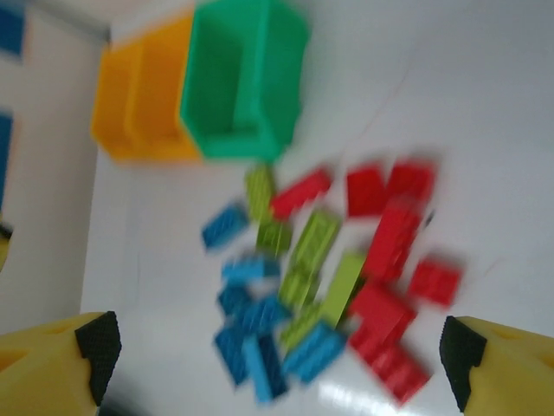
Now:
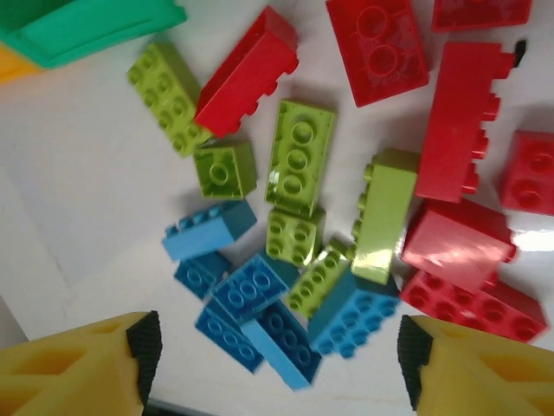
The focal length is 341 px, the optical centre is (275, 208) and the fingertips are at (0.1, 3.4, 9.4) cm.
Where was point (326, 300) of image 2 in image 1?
[302, 337]
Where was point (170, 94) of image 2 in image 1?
[260, 191]
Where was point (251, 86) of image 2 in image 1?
[302, 193]
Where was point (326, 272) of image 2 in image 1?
[308, 319]
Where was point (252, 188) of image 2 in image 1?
[283, 252]
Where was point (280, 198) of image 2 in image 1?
[297, 262]
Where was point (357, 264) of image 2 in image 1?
[324, 312]
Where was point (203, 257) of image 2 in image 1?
[240, 288]
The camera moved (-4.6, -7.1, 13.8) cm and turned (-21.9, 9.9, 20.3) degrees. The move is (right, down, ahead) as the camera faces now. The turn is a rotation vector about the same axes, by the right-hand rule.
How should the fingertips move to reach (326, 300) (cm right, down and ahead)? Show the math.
Same point in image 1: (302, 337)
Lens distortion: small
With the camera's turn undone = (302, 337) rotated by (21.9, -9.9, -20.3) degrees = (262, 197)
Parallax in y = 197 - 300 = -103 px
Pixels from centre = 197 - 208 = -11 px
Depth = (focal length * move down - pixels from centre * move ahead) / parallax = (341 * (-7.1) - (-11) * 13.8) / (-103) = (-2421.1 - (-151.8)) / (-103) = -2269.3 / (-103) = 22.0 cm
Right of the camera = (x - centre x) * depth / focal length = (326 - 275) * 22.0 / 341 = 3.3 cm
Down from the camera = (y - centre y) * depth / focal length = (300 - 208) * 22.0 / 341 = 5.9 cm
Offset = (right, down, depth) - fingertips = (3.3, 5.9, 22.0) - (0.1, 3.4, 9.4) = (3.2, 2.5, 12.6) cm
Between the fingers? no
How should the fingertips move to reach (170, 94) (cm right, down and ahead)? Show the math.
Same point in image 1: (260, 191)
Lens distortion: small, but the point shifts too little to triangulate reliably
Depth ≈ 20.5 cm
Right of the camera = (x - centre x) * depth / focal length = (170 - 275) * 20.5 / 341 = -6.3 cm
Down from the camera = (y - centre y) * depth / focal length = (94 - 208) * 20.5 / 341 = -6.9 cm
Offset = (right, down, depth) - fingertips = (-6.3, -6.9, 20.5) - (0.1, 3.4, 9.4) = (-6.4, -10.3, 11.1) cm
Between the fingers? no
